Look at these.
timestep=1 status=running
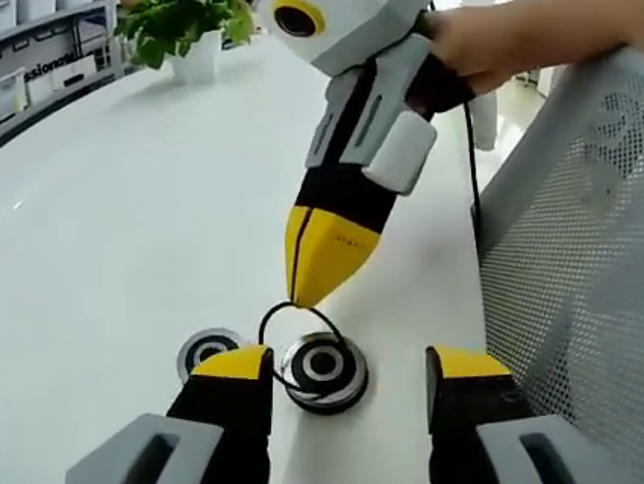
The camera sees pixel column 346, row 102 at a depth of 6 inches.
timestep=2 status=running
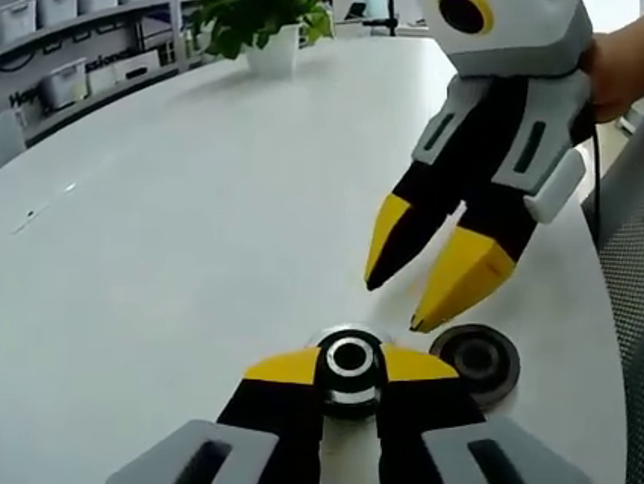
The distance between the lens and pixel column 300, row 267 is 8 inches.
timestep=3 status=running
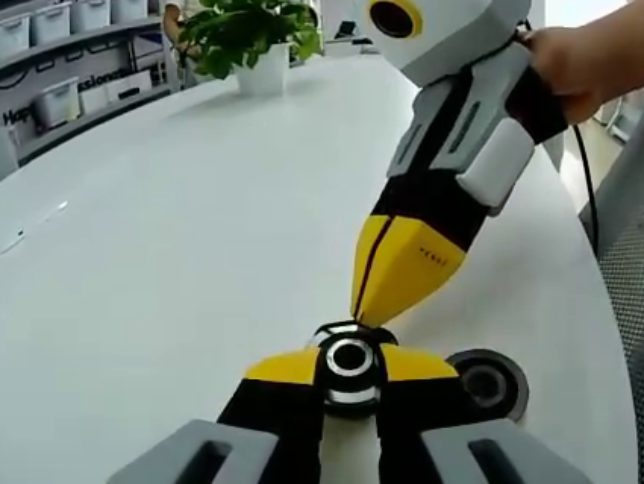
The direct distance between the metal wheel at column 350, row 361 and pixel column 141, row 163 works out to 17 inches.
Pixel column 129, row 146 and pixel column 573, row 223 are 27 inches apart.
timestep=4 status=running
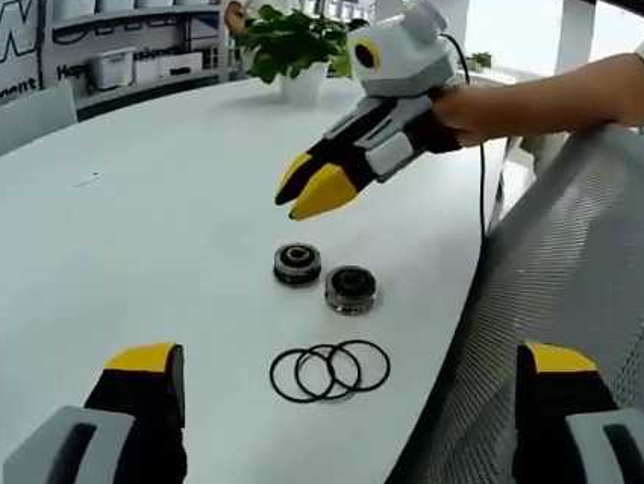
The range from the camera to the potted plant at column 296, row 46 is 30 inches.
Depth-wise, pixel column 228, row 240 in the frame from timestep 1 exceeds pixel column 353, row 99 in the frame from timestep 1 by 4 inches.
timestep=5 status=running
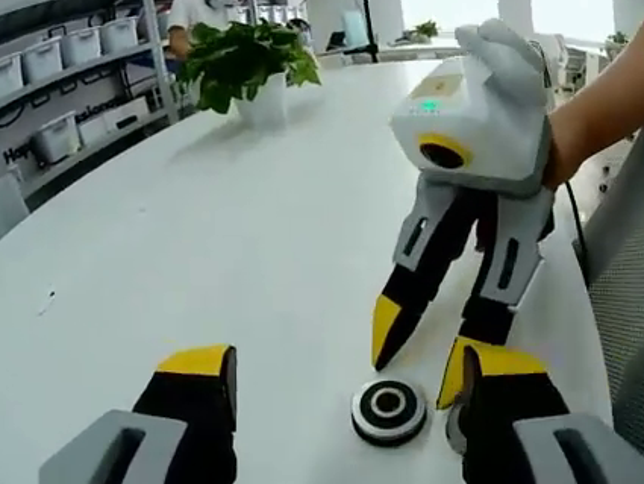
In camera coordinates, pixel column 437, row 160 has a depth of 6 inches.
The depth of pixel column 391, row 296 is 8 inches.
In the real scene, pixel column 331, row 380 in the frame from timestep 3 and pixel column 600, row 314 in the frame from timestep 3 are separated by 6 inches, point to point.
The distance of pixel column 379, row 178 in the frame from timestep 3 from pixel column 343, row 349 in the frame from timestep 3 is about 8 inches.
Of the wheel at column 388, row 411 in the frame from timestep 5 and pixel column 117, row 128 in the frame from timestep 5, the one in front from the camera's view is the wheel at column 388, row 411 in the frame from timestep 5.
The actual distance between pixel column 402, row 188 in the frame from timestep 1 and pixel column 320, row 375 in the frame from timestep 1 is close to 4 inches.
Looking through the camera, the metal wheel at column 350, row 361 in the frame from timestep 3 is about 5 inches away.
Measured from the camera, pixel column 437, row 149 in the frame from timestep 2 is 6 inches away.
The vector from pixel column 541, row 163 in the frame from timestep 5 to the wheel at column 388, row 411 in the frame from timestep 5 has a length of 6 inches.
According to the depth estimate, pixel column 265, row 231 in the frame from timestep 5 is 14 inches from the camera.
